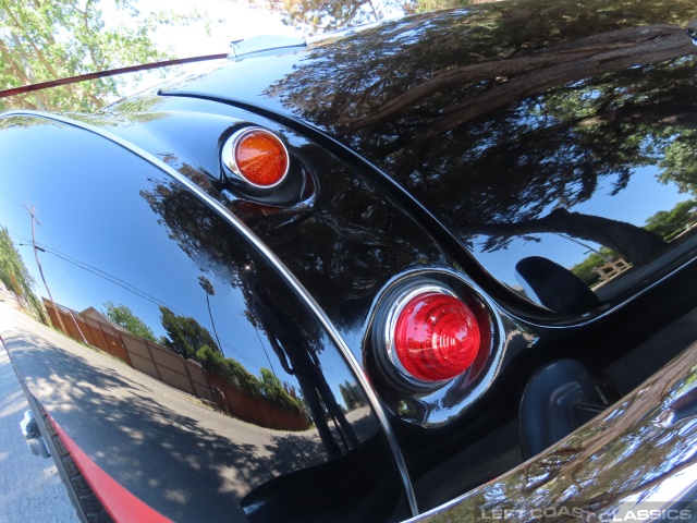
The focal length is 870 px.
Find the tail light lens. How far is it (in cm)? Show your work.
Pixel: (432, 336)
Opposite edges: (415, 291), (449, 378)
Size in pixels = sqrt((449 - 415)^2 + (378 - 291)^2) = 93 px
Real size: about 9.1 cm
Distance from the camera = focal length * real size / size in pixels = 870 * 9.1 / 93 = 85.1 cm
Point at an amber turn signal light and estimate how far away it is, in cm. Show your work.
Pixel: (256, 157)
Opposite edges: (227, 140), (286, 173)
Size in pixels = sqrt((286 - 227)^2 + (173 - 140)^2) = 68 px
Real size: about 7.4 cm
Distance from the camera = focal length * real size / size in pixels = 870 * 7.4 / 68 = 94.7 cm
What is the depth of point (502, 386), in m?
0.873
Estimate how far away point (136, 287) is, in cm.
87.7
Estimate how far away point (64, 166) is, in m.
1.010
